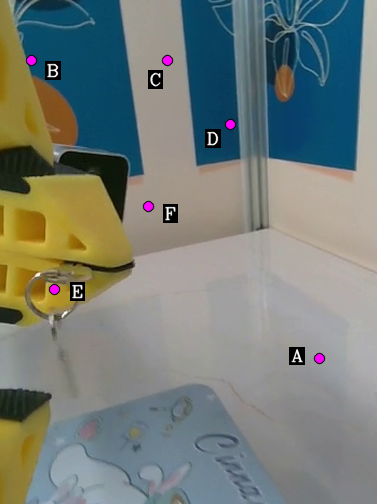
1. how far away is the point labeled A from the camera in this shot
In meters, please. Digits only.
0.414
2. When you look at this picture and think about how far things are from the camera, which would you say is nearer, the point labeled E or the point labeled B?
point labeled E
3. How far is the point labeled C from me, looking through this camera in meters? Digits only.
0.777
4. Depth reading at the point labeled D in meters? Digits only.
0.851
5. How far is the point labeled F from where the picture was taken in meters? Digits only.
0.835
